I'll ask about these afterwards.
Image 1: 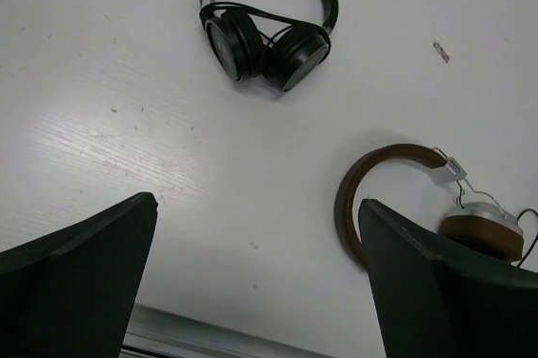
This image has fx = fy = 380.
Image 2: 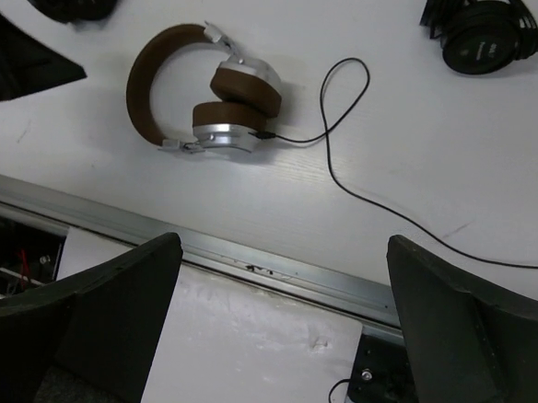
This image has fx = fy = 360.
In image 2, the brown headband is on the left.
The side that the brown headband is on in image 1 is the right.
